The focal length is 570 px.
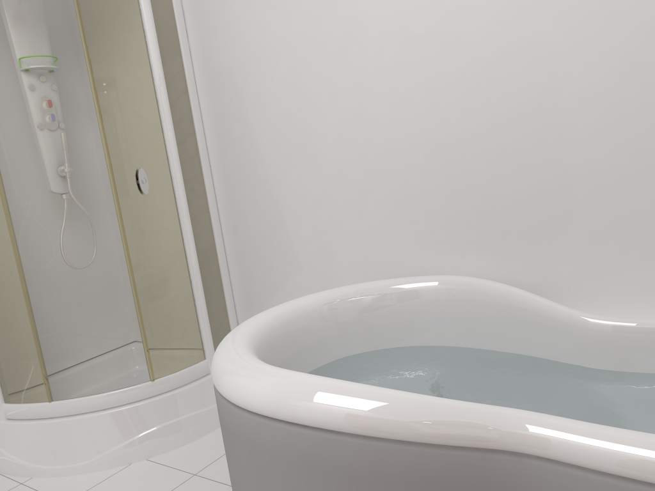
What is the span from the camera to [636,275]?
169 cm

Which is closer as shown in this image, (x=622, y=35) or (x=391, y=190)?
(x=622, y=35)

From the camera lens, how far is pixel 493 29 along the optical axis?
5.83 feet

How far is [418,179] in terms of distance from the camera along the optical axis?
2.03 metres

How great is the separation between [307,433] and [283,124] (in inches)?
58.3

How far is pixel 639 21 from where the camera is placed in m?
1.55

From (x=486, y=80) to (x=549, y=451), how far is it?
1.21 m

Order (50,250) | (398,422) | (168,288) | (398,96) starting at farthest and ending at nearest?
(50,250) > (168,288) > (398,96) > (398,422)

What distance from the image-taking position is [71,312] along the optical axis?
295 centimetres

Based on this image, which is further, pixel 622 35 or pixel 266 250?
pixel 266 250

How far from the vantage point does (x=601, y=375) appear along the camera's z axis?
59.1 inches

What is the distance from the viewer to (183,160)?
8.08ft

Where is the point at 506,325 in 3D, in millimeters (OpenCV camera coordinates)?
(557, 247, 1762)

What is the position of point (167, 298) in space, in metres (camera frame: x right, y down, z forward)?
(-0.67, 0.22, 2.38)

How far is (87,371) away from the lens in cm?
295

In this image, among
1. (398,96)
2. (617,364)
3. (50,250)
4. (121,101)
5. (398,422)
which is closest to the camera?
(398,422)

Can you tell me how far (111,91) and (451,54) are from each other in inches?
51.0

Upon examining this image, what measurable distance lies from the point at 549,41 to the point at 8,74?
2.44 metres

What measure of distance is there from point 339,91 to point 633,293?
1219mm

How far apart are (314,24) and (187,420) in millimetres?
1691

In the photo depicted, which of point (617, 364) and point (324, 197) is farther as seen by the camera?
point (324, 197)

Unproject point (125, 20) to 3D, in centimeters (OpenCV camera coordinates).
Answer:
(-80, -89, 225)

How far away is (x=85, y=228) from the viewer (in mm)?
3026
